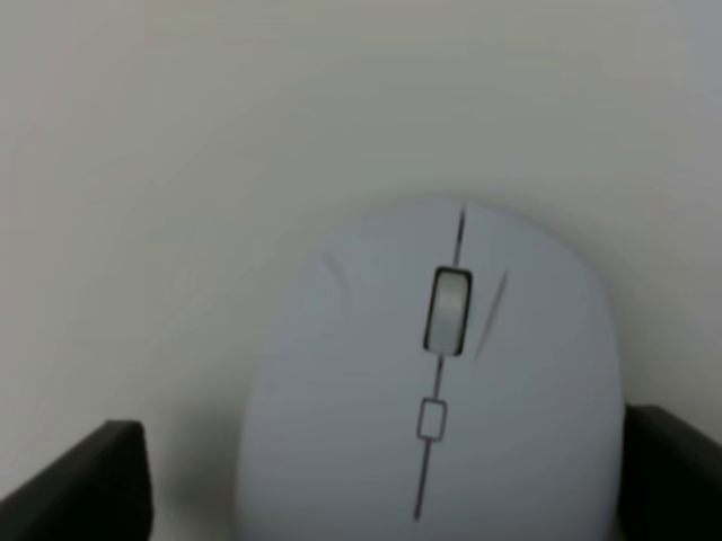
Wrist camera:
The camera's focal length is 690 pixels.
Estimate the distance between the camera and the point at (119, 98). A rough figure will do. 17 centimeters
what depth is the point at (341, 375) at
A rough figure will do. 12 centimeters
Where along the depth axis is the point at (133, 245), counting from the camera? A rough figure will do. 16 centimeters
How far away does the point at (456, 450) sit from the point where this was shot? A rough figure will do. 12 centimeters
